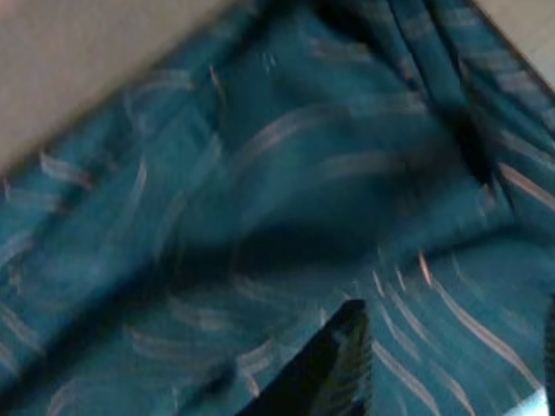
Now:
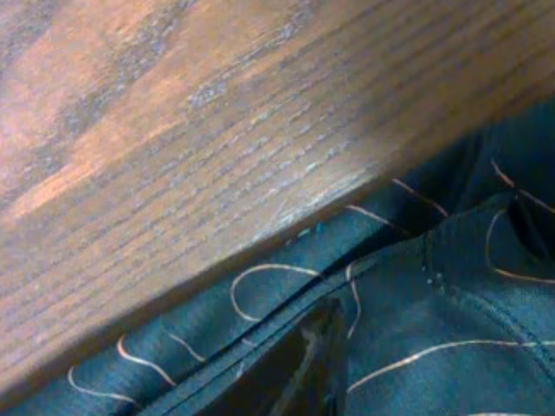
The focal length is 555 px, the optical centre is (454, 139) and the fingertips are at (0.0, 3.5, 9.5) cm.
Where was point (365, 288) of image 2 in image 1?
[227, 84]
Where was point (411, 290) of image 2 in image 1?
[257, 79]
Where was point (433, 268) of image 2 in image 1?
[270, 60]
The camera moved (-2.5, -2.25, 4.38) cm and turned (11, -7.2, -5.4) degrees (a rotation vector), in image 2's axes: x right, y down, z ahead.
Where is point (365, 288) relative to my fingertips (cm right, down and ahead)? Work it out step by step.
Match in image 1: (227, 84)
Lens distortion: small
Without the rotation = (227, 84) rotated by (-11, 7.2, 5.4) degrees = (306, 174)
Shift in y = 174 - 288 = -114 px
Pixels from centre = 174 - 139 = 35 px
Depth = (focal length · move down - pixels from centre · move ahead) / shift = (555 · (-2.25) - 35 · 4.38) / (-114) = (-1248.75 - 153.3) / (-114) = -1402.05 / (-114) = 12.3 cm
Right of the camera = (x - centre x) · depth / focal length = (365 - 454) · 12.3 / 555 = -2.0 cm
Down from the camera = (y - centre y) · depth / focal length = (288 - 139) · 12.3 / 555 = 3.3 cm
From the fingertips = (right, down, depth) - fingertips = (-2.0, 3.3, 12.3) - (0.0, 3.5, 9.5) = (-2.0, -0.2, 2.8) cm
Between the fingers? no
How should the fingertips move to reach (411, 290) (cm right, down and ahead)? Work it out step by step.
Match in image 1: (257, 79)
Lens distortion: small
Without the rotation = (257, 79) rotated by (-11, 7.2, 5.4) degrees = (335, 172)
Shift in y = 172 - 290 = -118 px
Pixels from centre = 172 - 139 = 33 px
Depth = (focal length · move down - pixels from centre · move ahead) / shift = (555 · (-2.25) - 33 · 4.38) / (-118) = (-1248.75 - 144.54) / (-118) = -1393.29 / (-118) = 11.8 cm
Right of the camera = (x - centre x) · depth / focal length = (411 - 454) · 11.8 / 555 = -0.9 cm
Down from the camera = (y - centre y) · depth / focal length = (290 - 139) · 11.8 / 555 = 3.2 cm
From the fingertips = (right, down, depth) - fingertips = (-0.9, 3.2, 11.8) - (0.0, 3.5, 9.5) = (-0.9, -0.3, 2.3) cm
Between the fingers? no
